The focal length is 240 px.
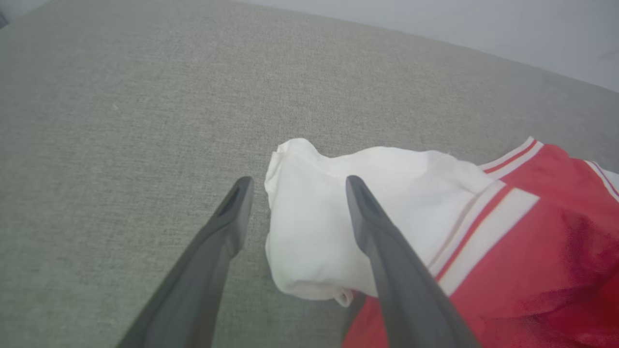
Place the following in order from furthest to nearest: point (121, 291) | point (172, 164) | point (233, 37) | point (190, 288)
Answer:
point (233, 37) → point (172, 164) → point (121, 291) → point (190, 288)

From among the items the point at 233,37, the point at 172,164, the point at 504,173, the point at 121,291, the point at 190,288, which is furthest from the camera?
the point at 233,37

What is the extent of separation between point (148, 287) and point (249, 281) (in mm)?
50

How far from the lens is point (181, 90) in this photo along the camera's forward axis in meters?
0.19

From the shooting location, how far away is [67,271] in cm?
11.4

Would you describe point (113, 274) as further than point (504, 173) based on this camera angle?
No

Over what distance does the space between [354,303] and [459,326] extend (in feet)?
0.29

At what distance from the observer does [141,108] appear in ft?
0.57

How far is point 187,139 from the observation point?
0.16 meters

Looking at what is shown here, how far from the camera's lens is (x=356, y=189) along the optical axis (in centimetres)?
9.3

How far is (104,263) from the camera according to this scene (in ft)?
0.39

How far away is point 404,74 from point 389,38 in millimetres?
91

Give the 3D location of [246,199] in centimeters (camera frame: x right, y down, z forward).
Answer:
(-2.3, 1.2, 9.1)

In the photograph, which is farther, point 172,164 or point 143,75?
point 143,75

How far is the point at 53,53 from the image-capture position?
19.9 centimetres

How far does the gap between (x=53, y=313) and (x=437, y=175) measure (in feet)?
0.70

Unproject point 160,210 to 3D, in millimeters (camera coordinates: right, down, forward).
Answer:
(-85, 25, 136)

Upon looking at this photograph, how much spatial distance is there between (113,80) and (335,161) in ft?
0.62

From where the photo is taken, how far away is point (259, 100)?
196 mm

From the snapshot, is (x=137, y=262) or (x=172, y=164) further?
(x=172, y=164)

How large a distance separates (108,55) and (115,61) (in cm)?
1.3

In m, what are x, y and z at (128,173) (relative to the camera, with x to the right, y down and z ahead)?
(-0.110, 0.004, 0.144)

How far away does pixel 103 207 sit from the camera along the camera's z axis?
0.13 meters
